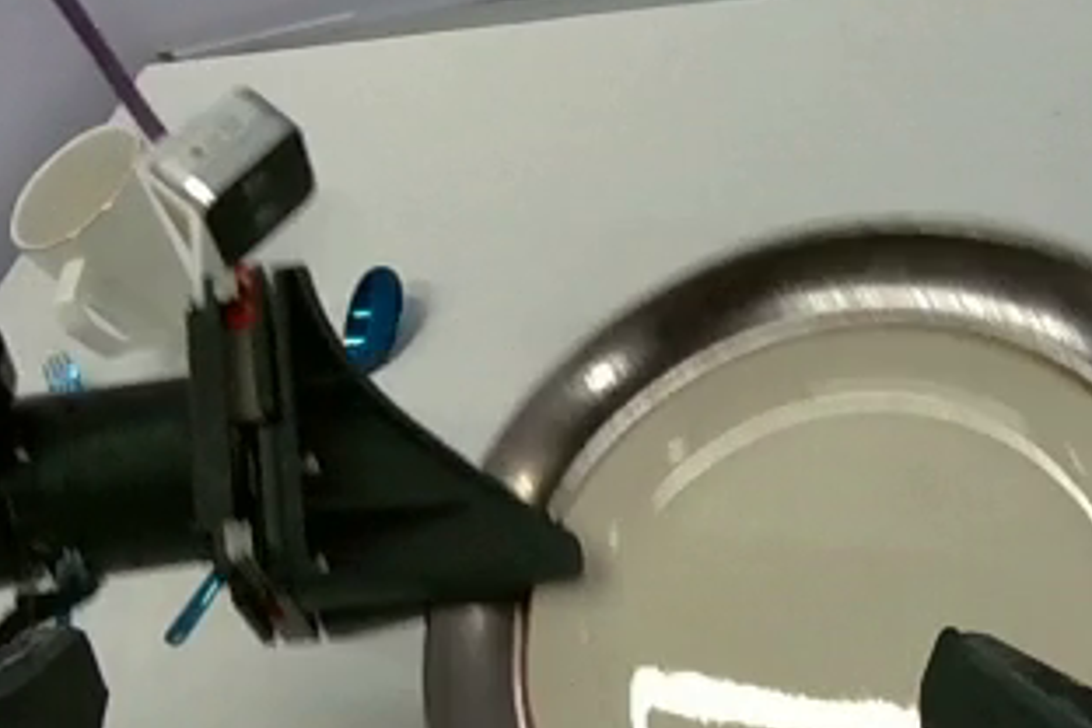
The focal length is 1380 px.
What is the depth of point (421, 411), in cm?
64.4
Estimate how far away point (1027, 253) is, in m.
0.36
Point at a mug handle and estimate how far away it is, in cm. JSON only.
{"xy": [75, 313], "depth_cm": 66.9}
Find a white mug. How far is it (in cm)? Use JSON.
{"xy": [82, 218], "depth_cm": 71.0}
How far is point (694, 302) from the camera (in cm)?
39.9
